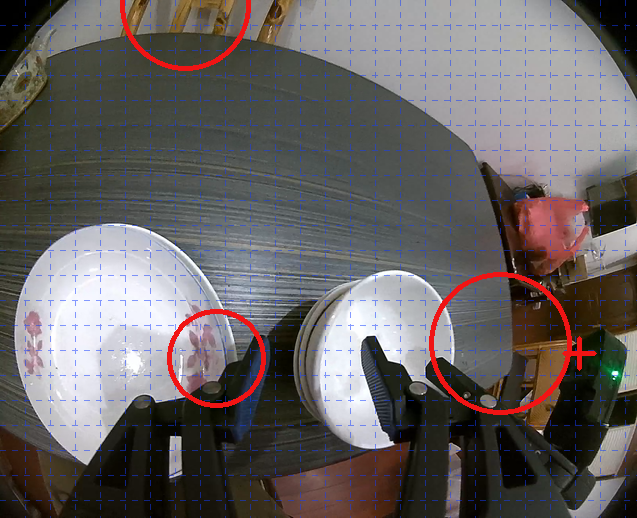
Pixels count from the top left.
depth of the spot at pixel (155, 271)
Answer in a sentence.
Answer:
The distance from the camera to the spot at pixel (155, 271) is 5.6 inches.
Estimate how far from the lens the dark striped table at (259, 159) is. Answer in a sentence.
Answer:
The photo places the dark striped table at (259, 159) at a depth of 8.7 inches.
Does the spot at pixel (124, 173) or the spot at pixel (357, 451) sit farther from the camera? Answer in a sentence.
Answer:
Between the spot at pixel (124, 173) and the spot at pixel (357, 451), the greater distance from the camera belongs to the spot at pixel (357, 451).
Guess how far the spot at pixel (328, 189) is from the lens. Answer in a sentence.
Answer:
The camera is separated from the spot at pixel (328, 189) by 9.9 inches.
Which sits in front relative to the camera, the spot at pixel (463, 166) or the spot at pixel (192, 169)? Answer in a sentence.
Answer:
Of the spot at pixel (463, 166) and the spot at pixel (192, 169), the shallower in depth is the spot at pixel (192, 169).
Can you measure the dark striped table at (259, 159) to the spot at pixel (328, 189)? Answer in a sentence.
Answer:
Measured in 3D, the distance from the dark striped table at (259, 159) to the spot at pixel (328, 189) is 3.1 inches.
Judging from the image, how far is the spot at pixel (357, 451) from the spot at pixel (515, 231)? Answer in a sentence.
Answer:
The distance from the spot at pixel (357, 451) to the spot at pixel (515, 231) is 37.9 inches.
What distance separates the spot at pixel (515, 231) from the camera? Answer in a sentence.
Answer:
Seen from the camera, the spot at pixel (515, 231) lies at a depth of 27.7 inches.
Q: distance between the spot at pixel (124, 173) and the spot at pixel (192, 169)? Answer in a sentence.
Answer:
The distance of the spot at pixel (124, 173) from the spot at pixel (192, 169) is about 2.7 inches.
